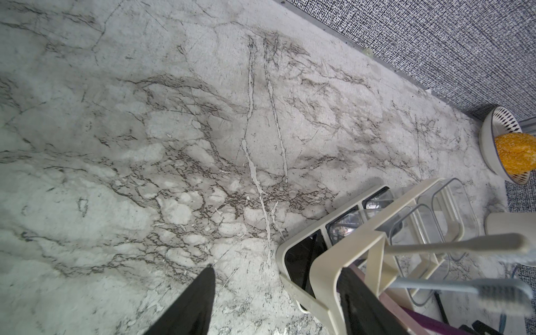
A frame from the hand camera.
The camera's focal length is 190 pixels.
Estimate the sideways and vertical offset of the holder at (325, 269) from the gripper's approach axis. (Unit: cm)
right: 4 / down: 5
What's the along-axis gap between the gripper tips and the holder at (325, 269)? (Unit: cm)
4
